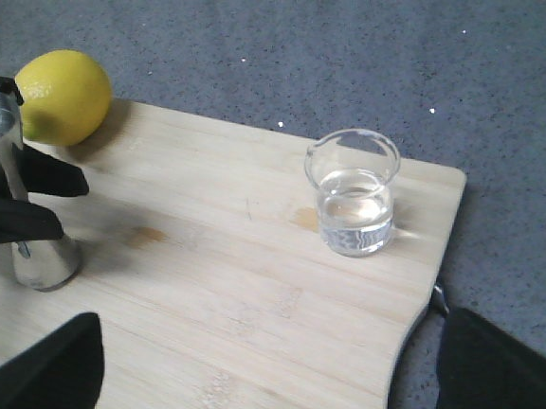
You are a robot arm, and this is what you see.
<question>Estimate how much forward motion is left before the fingertips draw level with the lemon.</question>
<answer>9.7 inches along the approach axis.</answer>
<question>Gripper needs to go left or right to reach the lemon?</question>
<answer>Left!</answer>
<question>Find how much the lemon is above or below the end effector axis, per the wrist camera.</question>
<answer>Should be 1.6 inches up.</answer>
